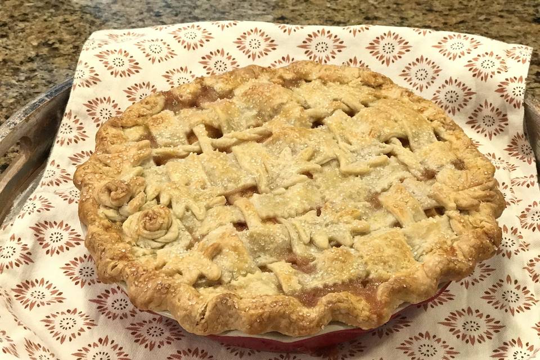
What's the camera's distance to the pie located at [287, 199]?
About 0.521 m.

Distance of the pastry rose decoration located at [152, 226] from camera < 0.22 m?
No.

